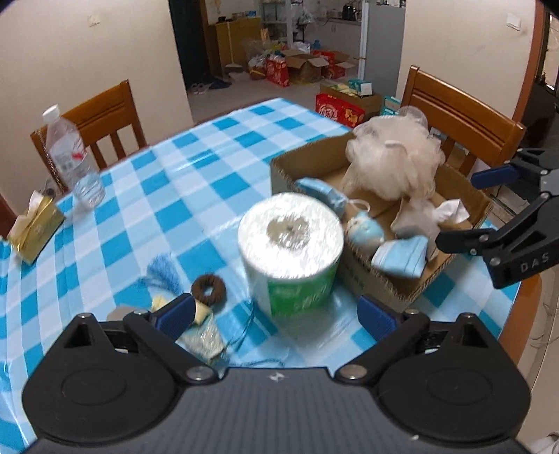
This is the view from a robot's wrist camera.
Need depth of the surface at (x=322, y=152) from the camera. (Unit: m) Leave out the unit. -> 0.39
Give the depth of the surface at (x=290, y=43) relative to the camera. (Unit: m) Leave out the unit. -> 3.12
Give the depth of the surface at (x=286, y=28) relative to the camera. (Unit: m) Leave out the unit. -> 3.05
I'm checking: the surface at (x=228, y=79) further than 4.4 m from the camera? -> No.
The surface at (x=204, y=23) vs the surface at (x=162, y=47): is the first one nearer the camera? -> No.
Find the depth of the surface at (x=83, y=333). (Unit: m) Leave out the unit. -> 0.07
Determine the distance from the surface at (x=322, y=152) to the surface at (x=204, y=23). (Unit: m) Leave out the unit. -> 3.97
